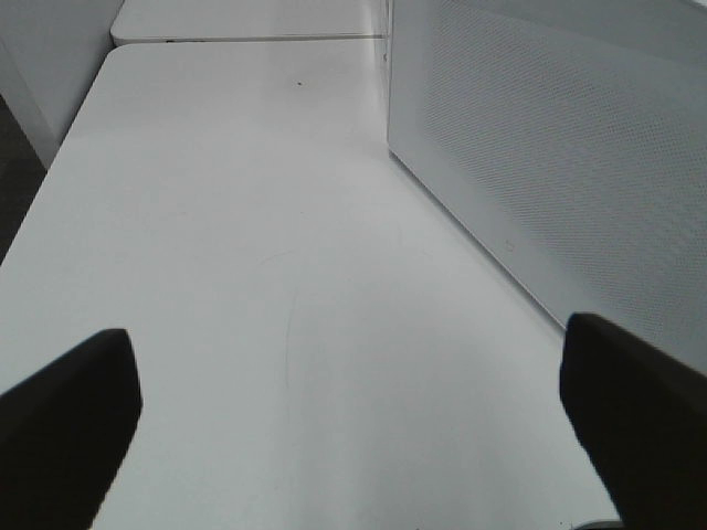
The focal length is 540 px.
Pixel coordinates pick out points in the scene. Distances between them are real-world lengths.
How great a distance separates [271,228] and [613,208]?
27.5cm

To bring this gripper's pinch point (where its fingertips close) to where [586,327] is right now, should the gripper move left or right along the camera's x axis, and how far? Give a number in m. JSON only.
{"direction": "right", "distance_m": 0.047}

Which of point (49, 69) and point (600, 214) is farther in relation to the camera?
point (49, 69)

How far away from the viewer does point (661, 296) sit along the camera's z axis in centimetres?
30.4

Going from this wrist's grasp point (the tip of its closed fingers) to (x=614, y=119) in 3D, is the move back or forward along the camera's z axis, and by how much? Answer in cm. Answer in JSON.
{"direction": "forward", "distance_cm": 16.8}

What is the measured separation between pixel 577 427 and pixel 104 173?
515 millimetres

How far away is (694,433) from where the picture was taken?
0.264 feet

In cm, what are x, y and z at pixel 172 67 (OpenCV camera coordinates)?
(-21.4, -20.7, 65.7)

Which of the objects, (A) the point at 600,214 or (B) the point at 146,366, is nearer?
(A) the point at 600,214

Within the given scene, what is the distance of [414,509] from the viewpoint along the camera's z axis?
0.322m

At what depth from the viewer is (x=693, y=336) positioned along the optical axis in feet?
0.967

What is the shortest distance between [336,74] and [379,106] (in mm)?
81

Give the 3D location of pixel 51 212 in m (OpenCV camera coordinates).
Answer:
(-0.271, -0.026, 0.497)

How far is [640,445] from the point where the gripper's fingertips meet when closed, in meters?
0.056

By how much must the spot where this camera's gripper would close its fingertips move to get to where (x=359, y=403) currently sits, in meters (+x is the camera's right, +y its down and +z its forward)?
(0.005, 0.077, 0.246)

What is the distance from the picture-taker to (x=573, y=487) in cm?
32.8

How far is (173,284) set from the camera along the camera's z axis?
0.438 m

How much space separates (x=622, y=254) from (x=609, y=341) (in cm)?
24.1

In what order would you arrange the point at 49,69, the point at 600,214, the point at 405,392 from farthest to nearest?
the point at 49,69 > the point at 405,392 > the point at 600,214

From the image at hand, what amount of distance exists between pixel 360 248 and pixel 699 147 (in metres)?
0.260

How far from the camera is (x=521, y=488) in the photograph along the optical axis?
0.329 metres

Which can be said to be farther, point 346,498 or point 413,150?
point 413,150

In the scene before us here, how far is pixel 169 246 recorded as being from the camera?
0.466 metres

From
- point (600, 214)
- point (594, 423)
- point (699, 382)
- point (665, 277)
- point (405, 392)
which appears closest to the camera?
point (699, 382)

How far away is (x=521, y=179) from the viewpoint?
0.374 meters

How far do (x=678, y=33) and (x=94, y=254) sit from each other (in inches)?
17.11

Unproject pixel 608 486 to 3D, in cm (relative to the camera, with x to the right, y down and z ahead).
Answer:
(5.0, 4.7, 10.6)
